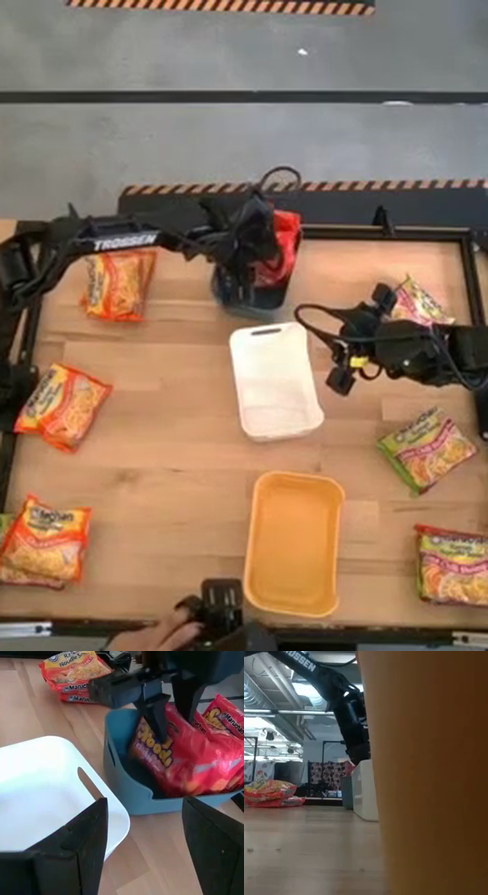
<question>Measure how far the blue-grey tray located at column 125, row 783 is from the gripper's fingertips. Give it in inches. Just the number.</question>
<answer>5.5</answer>
